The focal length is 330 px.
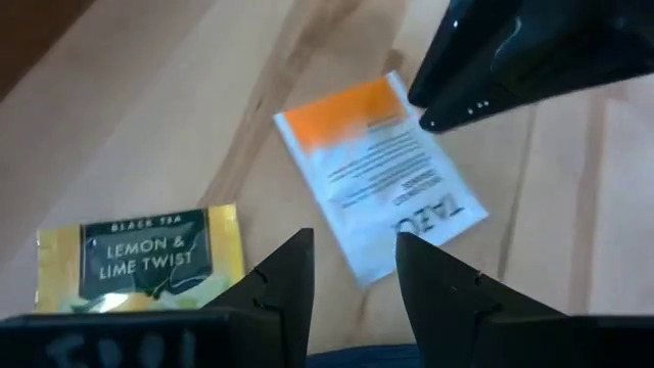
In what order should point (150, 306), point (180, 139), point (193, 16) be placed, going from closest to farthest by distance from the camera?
point (150, 306) → point (180, 139) → point (193, 16)

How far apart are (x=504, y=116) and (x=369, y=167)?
0.284 ft

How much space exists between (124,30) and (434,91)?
0.453 feet

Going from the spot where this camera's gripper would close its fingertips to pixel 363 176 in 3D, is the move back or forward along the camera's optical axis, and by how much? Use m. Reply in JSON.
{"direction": "forward", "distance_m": 0.034}

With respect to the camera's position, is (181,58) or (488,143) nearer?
(181,58)

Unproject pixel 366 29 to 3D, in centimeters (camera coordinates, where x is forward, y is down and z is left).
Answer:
(17.5, -8.4, -1.9)

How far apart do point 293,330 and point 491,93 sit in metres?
0.10

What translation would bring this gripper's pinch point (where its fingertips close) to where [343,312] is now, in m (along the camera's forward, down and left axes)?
(0.014, 0.028, 0.005)

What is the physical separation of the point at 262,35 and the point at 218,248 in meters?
0.10

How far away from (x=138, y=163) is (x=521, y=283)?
16.9 centimetres

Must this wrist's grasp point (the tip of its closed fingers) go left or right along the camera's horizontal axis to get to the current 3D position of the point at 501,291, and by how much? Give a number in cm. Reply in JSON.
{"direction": "right", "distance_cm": 2.5}

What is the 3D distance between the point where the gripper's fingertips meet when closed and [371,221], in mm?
29

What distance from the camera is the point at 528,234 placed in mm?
155

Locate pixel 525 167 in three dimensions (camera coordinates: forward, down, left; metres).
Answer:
(0.167, -0.010, -0.100)

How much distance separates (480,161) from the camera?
0.16m

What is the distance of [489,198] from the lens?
157 mm

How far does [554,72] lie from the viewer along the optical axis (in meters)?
0.10

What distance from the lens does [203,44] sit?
151 millimetres

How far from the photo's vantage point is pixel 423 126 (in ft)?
0.44

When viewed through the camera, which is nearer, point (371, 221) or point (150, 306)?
point (150, 306)

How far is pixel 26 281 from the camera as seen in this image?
108 mm

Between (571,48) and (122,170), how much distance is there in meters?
0.16

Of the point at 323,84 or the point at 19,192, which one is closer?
the point at 19,192

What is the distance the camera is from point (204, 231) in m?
0.12

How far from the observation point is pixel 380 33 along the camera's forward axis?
176 millimetres

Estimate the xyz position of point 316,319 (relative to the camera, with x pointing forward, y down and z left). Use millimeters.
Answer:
(121, 48, 5)

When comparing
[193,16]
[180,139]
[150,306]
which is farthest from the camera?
[193,16]
